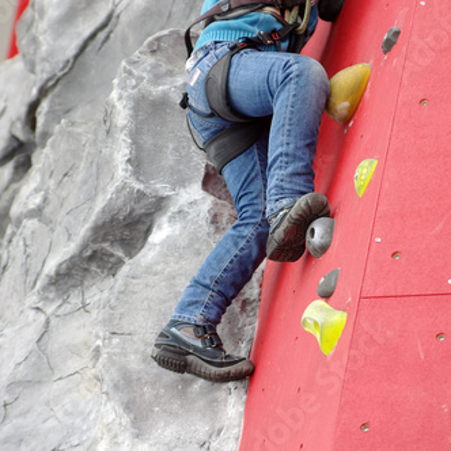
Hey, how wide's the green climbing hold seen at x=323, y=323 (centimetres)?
9.9 centimetres
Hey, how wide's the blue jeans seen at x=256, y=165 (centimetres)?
28.1 centimetres
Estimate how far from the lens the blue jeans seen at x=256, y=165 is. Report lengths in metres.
3.154 metres
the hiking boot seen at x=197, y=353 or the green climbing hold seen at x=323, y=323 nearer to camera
The green climbing hold
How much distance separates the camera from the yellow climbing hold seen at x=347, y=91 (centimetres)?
295.3 centimetres
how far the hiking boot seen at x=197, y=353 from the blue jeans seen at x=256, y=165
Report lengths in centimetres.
47.4 centimetres
